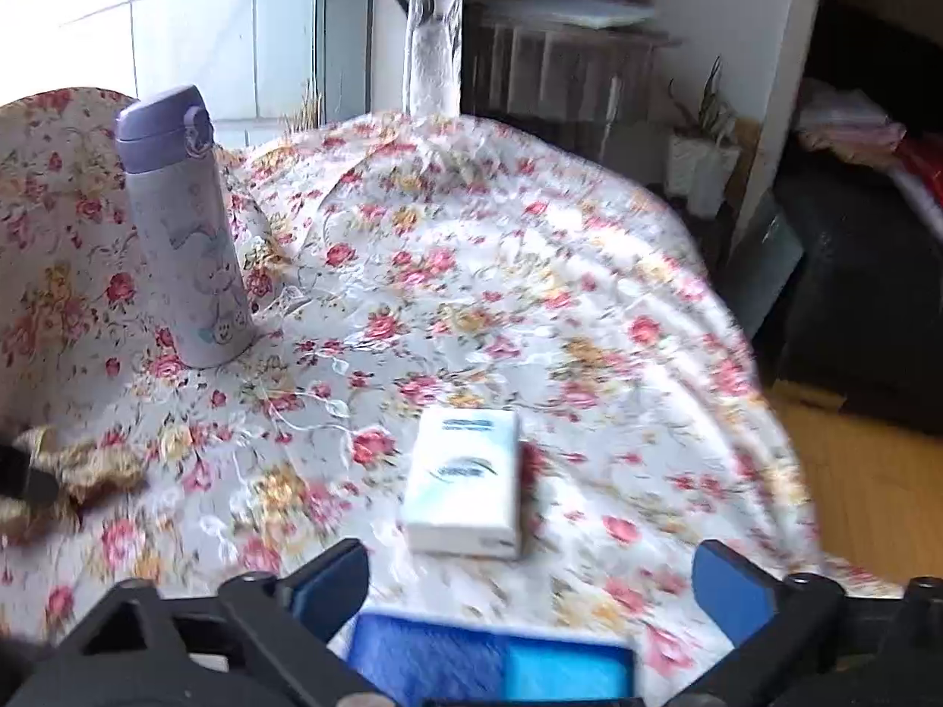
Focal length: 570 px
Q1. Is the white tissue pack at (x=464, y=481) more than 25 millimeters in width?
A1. yes

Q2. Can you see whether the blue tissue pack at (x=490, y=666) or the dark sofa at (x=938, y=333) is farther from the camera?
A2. the dark sofa

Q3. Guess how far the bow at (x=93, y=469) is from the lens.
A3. around 242 millimeters

